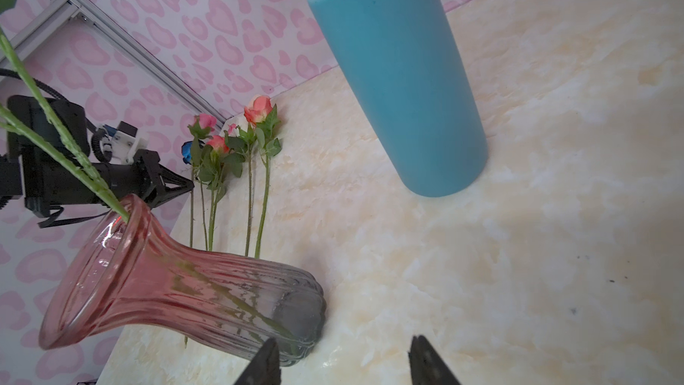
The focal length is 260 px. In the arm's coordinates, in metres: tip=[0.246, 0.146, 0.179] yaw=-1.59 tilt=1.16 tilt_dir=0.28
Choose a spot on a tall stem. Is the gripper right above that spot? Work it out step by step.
Tall stem: at (248, 227)
Spot straight below the gripper: (454, 373)
Error right in the picture ~ -0.314 m
Error up in the picture ~ 0.225 m
Picture right, in the arm's axes = (cos(yaw), sin(yaw)) = (cos(-1.59), sin(-1.59)) = (-0.019, -1.000)
Picture up, in the arm's axes = (-sin(yaw), cos(yaw)) = (1.000, -0.019)
Move = error right * picture right + error up * picture up = -0.314 * (-0.019, -1.000) + 0.225 * (1.000, -0.019) = (0.231, 0.310) m
Target = tip + move = (0.246, 0.146) + (0.231, 0.310) = (0.477, 0.456) m
Length of the move = sqrt(0.231**2 + 0.310**2) = 0.387 m
Lined up (within 0.02 m)? 0.387 >= 0.02, so no
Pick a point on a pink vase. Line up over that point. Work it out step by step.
Pink vase: at (230, 300)
Spot straight below the gripper: (454, 373)
Error right in the picture ~ -0.150 m
Error up in the picture ~ 0.051 m
Picture right, in the arm's axes = (cos(yaw), sin(yaw)) = (cos(-1.59), sin(-1.59)) = (-0.019, -1.000)
Picture up, in the arm's axes = (-sin(yaw), cos(yaw)) = (1.000, -0.019)
Move = error right * picture right + error up * picture up = -0.150 * (-0.019, -1.000) + 0.051 * (1.000, -0.019) = (0.054, 0.149) m
Target = tip + move = (0.246, 0.146) + (0.054, 0.149) = (0.300, 0.295) m
Length of the move = sqrt(0.054**2 + 0.149**2) = 0.158 m
Lined up to begin with (within 0.02 m)? 0.158 >= 0.02, so no
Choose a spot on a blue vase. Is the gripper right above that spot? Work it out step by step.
Blue vase: at (382, 19)
Spot straight below the gripper: (454, 373)
Error right in the picture ~ 0.043 m, ignoring height (the point only appears left of the landing spot because of the viewpoint)
Error up in the picture ~ 0.160 m
Picture right, in the arm's axes = (cos(yaw), sin(yaw)) = (cos(-1.59), sin(-1.59)) = (-0.019, -1.000)
Picture up, in the arm's axes = (-sin(yaw), cos(yaw)) = (1.000, -0.019)
Move = error right * picture right + error up * picture up = 0.043 * (-0.019, -1.000) + 0.160 * (1.000, -0.019) = (0.159, -0.046) m
Target = tip + move = (0.246, 0.146) + (0.159, -0.046) = (0.405, 0.100) m
Length of the move = sqrt(0.159**2 + (-0.046)**2) = 0.166 m
Lined up (within 0.02 m)? 0.166 >= 0.02, so no
